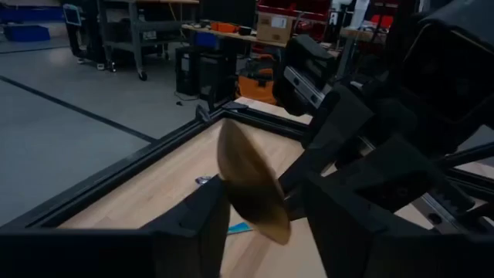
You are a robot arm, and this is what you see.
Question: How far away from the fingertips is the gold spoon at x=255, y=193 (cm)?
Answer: 1.6

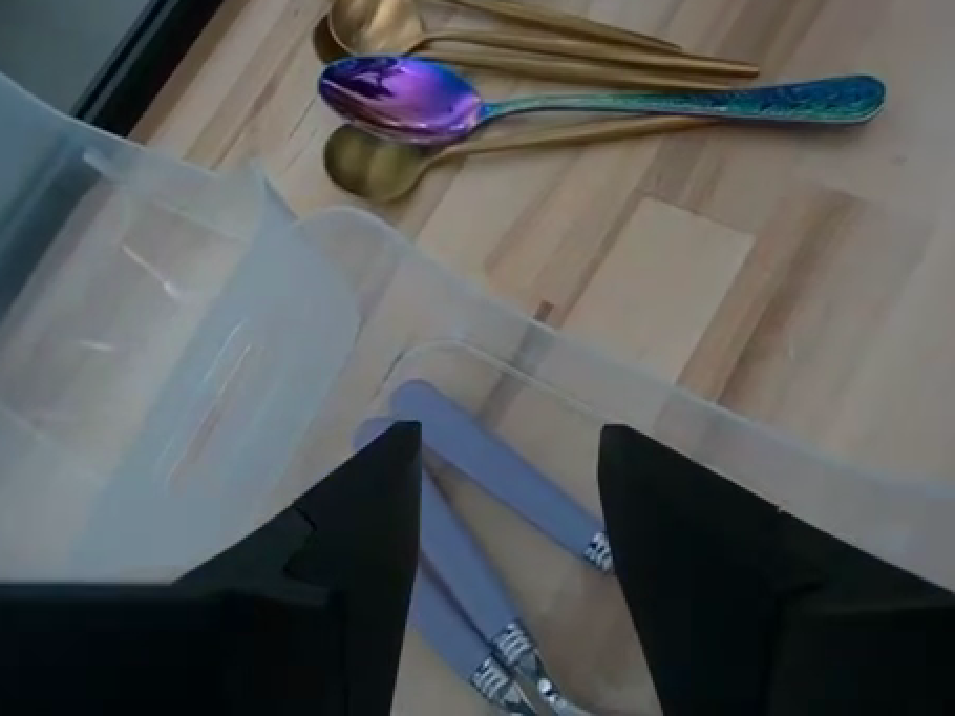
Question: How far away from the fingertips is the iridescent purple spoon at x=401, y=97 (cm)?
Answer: 19.8

